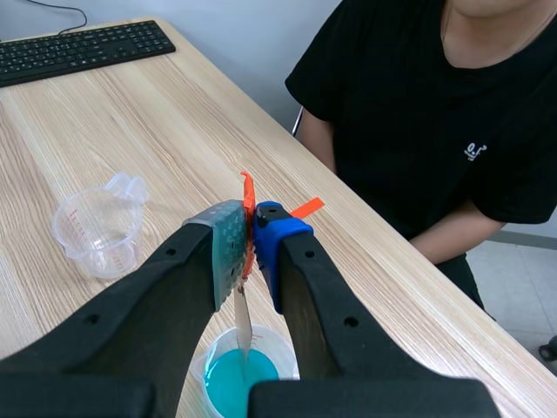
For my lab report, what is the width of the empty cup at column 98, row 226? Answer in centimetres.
roughly 9.5 centimetres
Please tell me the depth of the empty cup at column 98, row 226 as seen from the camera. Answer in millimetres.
That's 449 millimetres.
